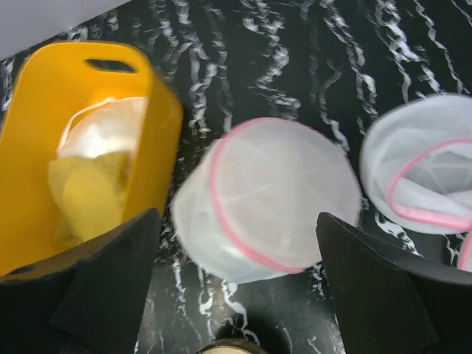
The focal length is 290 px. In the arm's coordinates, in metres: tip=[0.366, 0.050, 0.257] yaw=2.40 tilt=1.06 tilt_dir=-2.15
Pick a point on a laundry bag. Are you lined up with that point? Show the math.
Laundry bag: pixel (246, 209)
Going straight down, the gripper lands at: (274, 222)
Gap right in the picture ≈ -0.024 m
Gap up in the picture ≈ 0.012 m
Picture right, in the arm's axes = (cos(yaw), sin(yaw)) = (cos(2.40), sin(2.40)) = (-0.737, 0.675)
Picture up, in the arm's axes = (-sin(yaw), cos(yaw)) = (-0.675, -0.737)
Move = gap right × picture right + gap up × picture up = -0.024 × (-0.737, 0.675) + 0.012 × (-0.675, -0.737) = (0.010, -0.025) m
New position = tip + move = (0.366, 0.050) + (0.010, -0.025) = (0.376, 0.025) m
Distance to move = √(0.010² + (-0.025)²) = 0.027 m
Lined up (within 0.02 m)? 0.027 ≥ 0.02, so no
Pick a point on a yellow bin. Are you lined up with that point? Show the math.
Yellow bin: pixel (57, 82)
Going straight down, the gripper lands at: (274, 222)
Gap right in the picture ≈ -0.316 m
Gap up in the picture ≈ 0.206 m
Picture right, in the arm's axes = (cos(yaw), sin(yaw)) = (cos(2.40), sin(2.40)) = (-0.737, 0.675)
Picture up, in the arm's axes = (-sin(yaw), cos(yaw)) = (-0.675, -0.737)
Move = gap right × picture right + gap up × picture up = -0.316 × (-0.737, 0.675) + 0.206 × (-0.675, -0.737) = (0.094, -0.365) m
New position = tip + move = (0.366, 0.050) + (0.094, -0.365) = (0.460, -0.315) m
Distance to move = √(0.094² + (-0.365)²) = 0.377 m
Lined up (within 0.02 m)? 0.377 ≥ 0.02, so no
